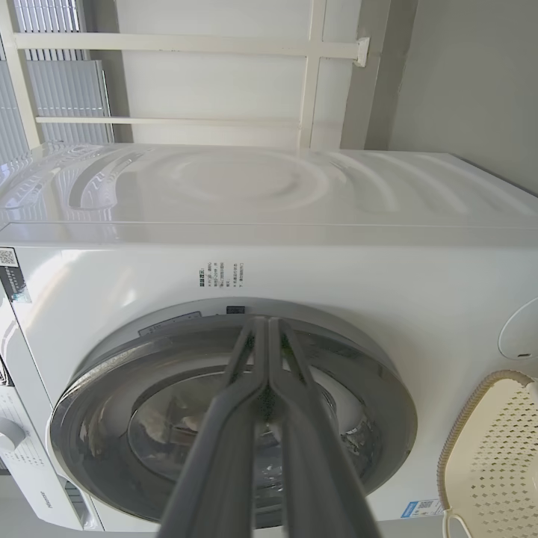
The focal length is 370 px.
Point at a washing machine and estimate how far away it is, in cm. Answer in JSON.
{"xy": [93, 267], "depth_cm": 35.7}
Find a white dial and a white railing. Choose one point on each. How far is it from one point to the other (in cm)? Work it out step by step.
White dial: pixel (3, 434), depth ≈ 47.2 cm
White railing: pixel (314, 49), depth ≈ 93.5 cm
Offset across the image ≈ 92.0 cm
Depth offset = 93.5 - 47.2 = 46.3 cm
Distance = √(offset across the image² + depth offset²) = √(92.0² + 46.3²) = 103.0 cm
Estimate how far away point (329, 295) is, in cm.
38.9
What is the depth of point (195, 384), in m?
0.452
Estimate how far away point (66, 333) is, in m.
0.400
